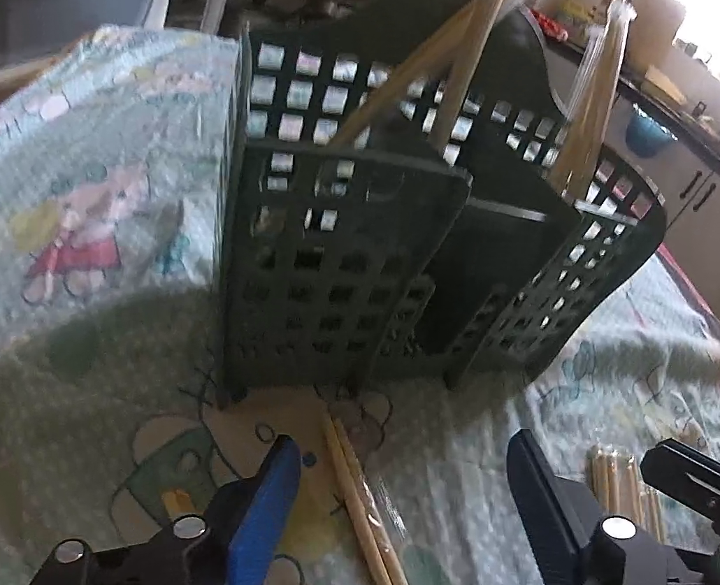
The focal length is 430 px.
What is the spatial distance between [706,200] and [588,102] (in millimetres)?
1375

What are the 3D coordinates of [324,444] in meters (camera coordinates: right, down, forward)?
(-0.014, 0.058, 0.158)

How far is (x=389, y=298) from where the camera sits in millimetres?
145

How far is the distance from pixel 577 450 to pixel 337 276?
16.0 cm

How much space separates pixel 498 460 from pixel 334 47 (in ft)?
0.602

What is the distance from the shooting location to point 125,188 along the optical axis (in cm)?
22.4

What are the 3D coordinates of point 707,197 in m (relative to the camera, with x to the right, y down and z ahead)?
(1.130, -0.359, 1.065)

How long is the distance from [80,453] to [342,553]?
0.323 feet

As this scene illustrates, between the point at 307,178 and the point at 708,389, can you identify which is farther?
the point at 708,389

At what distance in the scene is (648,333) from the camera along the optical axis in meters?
0.271

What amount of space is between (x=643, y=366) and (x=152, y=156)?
0.368 metres

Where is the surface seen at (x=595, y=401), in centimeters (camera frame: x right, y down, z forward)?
(14.2, 6.3, 22.6)

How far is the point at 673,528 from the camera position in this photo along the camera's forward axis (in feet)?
0.559

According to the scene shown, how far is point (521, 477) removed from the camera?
0.320ft

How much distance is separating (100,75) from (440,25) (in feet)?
1.126

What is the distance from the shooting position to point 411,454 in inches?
6.50

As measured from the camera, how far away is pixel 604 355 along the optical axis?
246mm

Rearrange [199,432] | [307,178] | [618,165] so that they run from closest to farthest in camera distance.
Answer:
[307,178] → [199,432] → [618,165]

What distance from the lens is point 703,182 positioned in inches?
41.59

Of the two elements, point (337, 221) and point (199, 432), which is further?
point (199, 432)

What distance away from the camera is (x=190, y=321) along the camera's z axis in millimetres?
176

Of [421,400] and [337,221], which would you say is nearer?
[337,221]

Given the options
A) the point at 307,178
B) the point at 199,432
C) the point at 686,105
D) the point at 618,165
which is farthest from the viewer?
the point at 686,105
